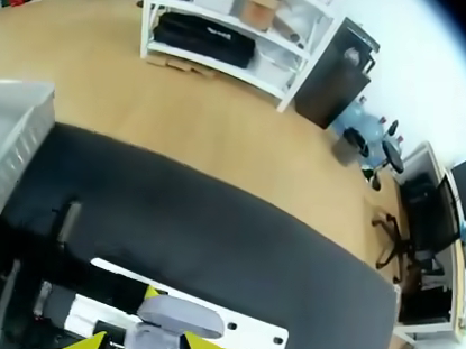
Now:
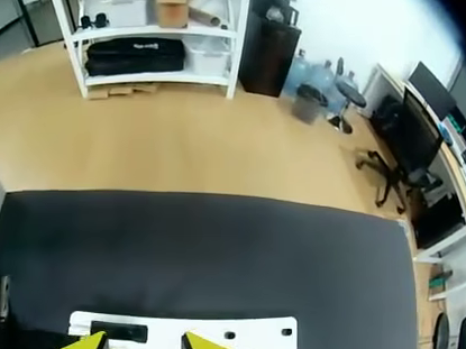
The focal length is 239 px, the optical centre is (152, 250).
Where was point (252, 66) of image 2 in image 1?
[311, 92]
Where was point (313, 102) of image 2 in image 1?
[355, 148]
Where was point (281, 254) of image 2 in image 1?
[293, 270]
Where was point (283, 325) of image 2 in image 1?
[276, 334]
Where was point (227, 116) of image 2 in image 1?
[271, 126]
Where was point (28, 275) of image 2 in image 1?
[57, 208]
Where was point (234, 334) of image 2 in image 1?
[236, 326]
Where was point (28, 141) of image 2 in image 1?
[73, 81]
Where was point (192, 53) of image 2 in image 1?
[260, 57]
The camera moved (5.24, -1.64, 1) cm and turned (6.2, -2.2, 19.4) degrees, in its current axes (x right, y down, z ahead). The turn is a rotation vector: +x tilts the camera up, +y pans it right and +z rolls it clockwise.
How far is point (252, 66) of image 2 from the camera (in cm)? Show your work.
Same point in image 1: (311, 92)
Lens distortion: too large to triangulate
Depth by eye ≈ 130.7 cm
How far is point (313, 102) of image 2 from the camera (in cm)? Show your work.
Same point in image 1: (355, 148)
Lens distortion: too large to triangulate
Depth by eye ≈ 118.5 cm
